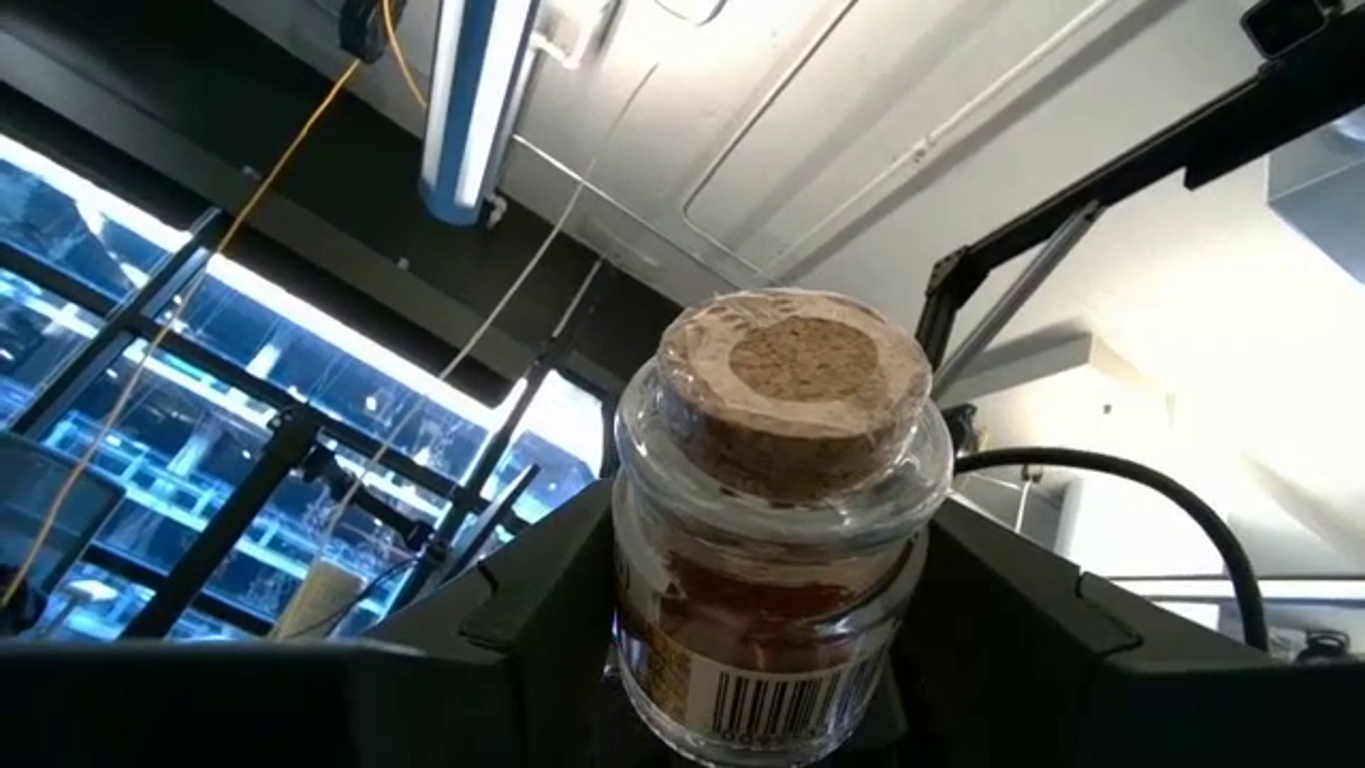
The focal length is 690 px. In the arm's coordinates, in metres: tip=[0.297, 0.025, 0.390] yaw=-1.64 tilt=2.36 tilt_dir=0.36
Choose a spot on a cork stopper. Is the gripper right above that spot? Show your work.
Cork stopper: pixel (794, 374)
Going straight down, the gripper lands at: (668, 723)
Error right in the picture ~ 0.001 m
Error up in the picture ~ -0.038 m (as if seen from straight overhead; perspective puts the point's pixel above the landing spot)
Picture right, in the arm's axes = (cos(yaw), sin(yaw)) = (cos(-1.64), sin(-1.64)) = (-0.069, -0.998)
Picture up, in the arm's axes = (-sin(yaw), cos(yaw)) = (0.998, -0.069)
Move = error right * picture right + error up * picture up = 0.001 * (-0.069, -0.998) + (-0.038) * (0.998, -0.069) = (-0.038, 0.002) m
New position = tip + move = (0.297, 0.025) + (-0.038, 0.002) = (0.259, 0.027) m
Length of the move = sqrt((-0.038)**2 + 0.002**2) = 0.038 m
Lined up (within 0.02 m)? 0.038 >= 0.02, so no
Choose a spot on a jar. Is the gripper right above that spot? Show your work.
Jar: pixel (764, 585)
Going straight down, the gripper lands at: (668, 723)
Error right in the picture ~ 0.005 m
Error up in the picture ~ -0.028 m (as if seen from straight overhead; perspective puts the point's pixel above the landing spot)
Picture right, in the arm's axes = (cos(yaw), sin(yaw)) = (cos(-1.64), sin(-1.64)) = (-0.069, -0.998)
Picture up, in the arm's axes = (-sin(yaw), cos(yaw)) = (0.998, -0.069)
Move = error right * picture right + error up * picture up = 0.005 * (-0.069, -0.998) + (-0.028) * (0.998, -0.069) = (-0.028, -0.003) m
New position = tip + move = (0.297, 0.025) + (-0.028, -0.003) = (0.269, 0.022) m
Length of the move = sqrt((-0.028)**2 + (-0.003)**2) = 0.028 m
Lined up (within 0.02 m)? 0.028 >= 0.02, so no
